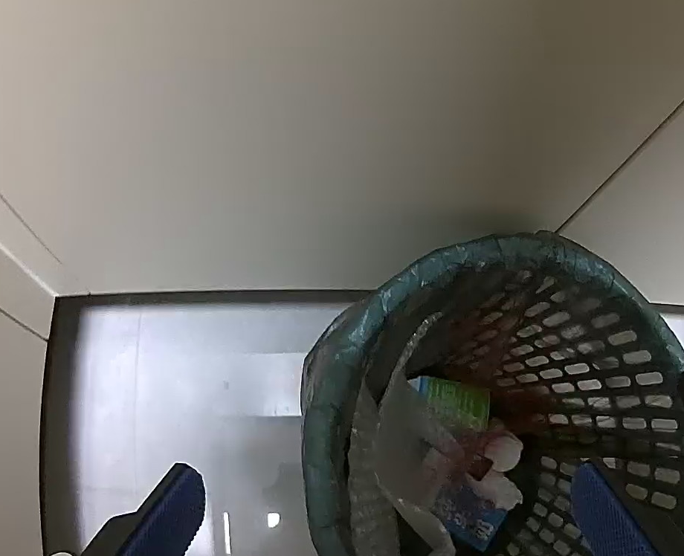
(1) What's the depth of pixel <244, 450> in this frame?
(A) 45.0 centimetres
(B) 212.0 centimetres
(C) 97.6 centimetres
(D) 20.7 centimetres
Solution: A
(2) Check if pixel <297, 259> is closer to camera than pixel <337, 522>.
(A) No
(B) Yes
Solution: A
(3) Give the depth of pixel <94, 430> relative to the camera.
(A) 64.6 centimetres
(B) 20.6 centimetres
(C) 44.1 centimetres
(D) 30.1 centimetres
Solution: C
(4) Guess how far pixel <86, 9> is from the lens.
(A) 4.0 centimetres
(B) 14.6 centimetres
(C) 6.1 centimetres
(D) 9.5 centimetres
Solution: B
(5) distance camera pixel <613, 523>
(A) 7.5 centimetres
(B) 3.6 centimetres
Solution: A
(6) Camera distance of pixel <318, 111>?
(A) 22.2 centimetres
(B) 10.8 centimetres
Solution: A
